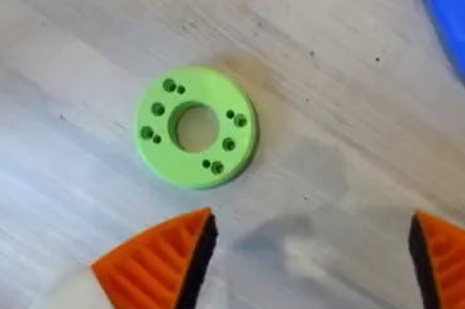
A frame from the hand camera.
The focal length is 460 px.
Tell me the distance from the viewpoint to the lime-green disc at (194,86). 0.339 metres
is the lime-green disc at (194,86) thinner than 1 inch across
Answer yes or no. no
